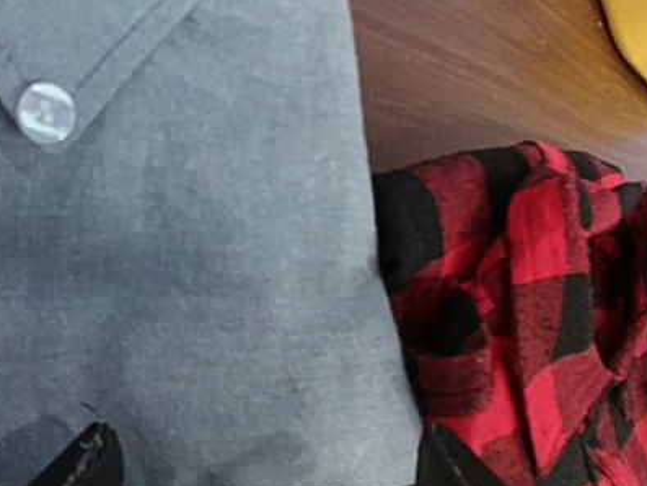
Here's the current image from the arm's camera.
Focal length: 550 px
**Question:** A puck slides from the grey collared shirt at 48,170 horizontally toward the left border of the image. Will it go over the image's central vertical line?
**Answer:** no

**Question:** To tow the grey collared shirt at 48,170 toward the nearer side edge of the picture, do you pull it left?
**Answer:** yes

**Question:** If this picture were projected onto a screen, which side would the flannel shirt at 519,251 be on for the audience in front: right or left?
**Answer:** right

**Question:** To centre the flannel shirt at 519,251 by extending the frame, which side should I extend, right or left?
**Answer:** right

